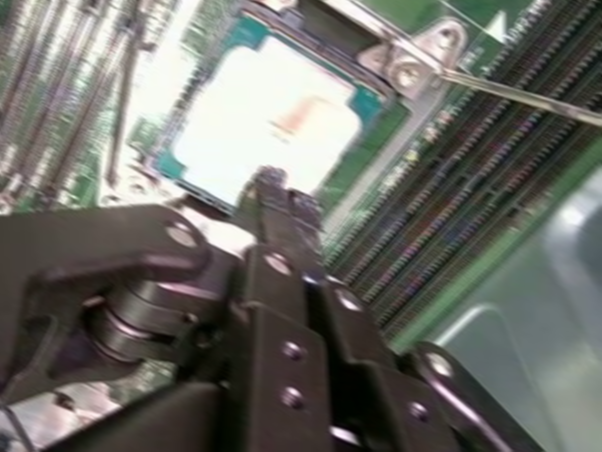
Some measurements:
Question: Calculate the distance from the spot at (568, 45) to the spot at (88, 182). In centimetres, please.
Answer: About 14.0 cm.

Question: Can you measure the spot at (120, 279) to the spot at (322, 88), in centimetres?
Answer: About 9.8 cm.

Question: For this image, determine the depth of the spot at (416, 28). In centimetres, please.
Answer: About 18.0 cm.

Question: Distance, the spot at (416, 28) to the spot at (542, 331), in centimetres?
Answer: About 9.2 cm.

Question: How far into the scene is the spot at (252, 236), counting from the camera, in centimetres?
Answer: About 14.0 cm.

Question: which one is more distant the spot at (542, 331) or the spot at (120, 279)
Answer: The spot at (542, 331).

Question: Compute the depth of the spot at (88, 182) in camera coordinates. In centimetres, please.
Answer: About 19.8 cm.

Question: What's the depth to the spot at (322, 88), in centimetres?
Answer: About 17.9 cm.

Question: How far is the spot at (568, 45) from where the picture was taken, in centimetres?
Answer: About 18.2 cm.

